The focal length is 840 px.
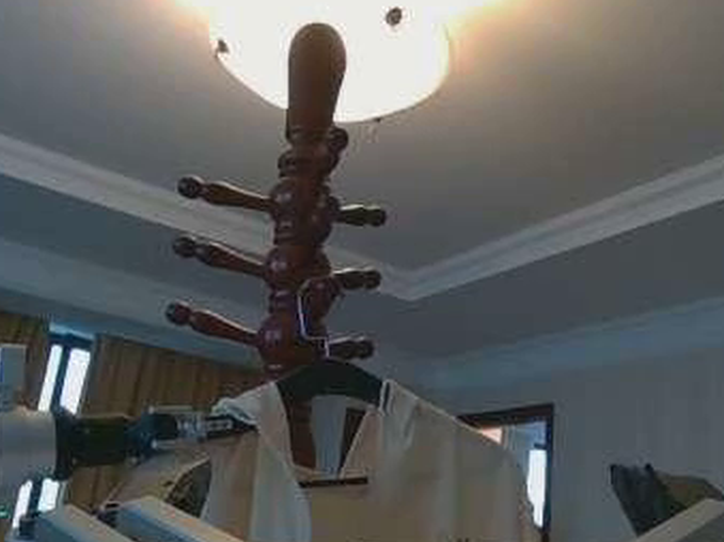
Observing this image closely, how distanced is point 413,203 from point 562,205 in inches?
24.92

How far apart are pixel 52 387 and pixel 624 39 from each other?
3.82 meters

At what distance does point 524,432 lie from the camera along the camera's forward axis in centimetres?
490.2

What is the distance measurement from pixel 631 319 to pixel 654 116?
1.82m

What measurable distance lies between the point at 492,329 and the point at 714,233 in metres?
1.71

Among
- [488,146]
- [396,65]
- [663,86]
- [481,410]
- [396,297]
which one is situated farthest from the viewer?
[481,410]

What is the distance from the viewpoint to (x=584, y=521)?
4.36 meters

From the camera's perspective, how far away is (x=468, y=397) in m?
5.44

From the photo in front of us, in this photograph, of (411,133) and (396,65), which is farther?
(411,133)

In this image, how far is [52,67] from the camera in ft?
9.52

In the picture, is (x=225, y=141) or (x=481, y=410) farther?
(x=481, y=410)

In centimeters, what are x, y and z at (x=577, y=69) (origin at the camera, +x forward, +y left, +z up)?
(259.6, -67.1, 62.6)

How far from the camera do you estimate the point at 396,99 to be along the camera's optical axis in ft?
7.20

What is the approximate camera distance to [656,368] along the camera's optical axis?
13.955ft

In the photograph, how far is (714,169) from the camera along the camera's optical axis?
303.8 centimetres

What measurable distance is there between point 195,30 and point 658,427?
2.94m

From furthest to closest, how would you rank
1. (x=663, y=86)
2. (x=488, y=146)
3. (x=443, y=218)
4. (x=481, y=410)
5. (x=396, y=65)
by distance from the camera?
(x=481, y=410) → (x=443, y=218) → (x=488, y=146) → (x=663, y=86) → (x=396, y=65)

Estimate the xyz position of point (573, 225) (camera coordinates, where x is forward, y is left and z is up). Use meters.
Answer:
(3.574, -0.906, 0.196)

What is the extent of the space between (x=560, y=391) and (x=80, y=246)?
2736mm

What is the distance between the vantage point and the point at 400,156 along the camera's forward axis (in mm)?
3243

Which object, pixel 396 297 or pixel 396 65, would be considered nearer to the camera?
pixel 396 65

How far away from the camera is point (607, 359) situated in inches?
178.89

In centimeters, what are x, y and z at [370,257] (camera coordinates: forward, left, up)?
(428.0, -4.7, 7.0)
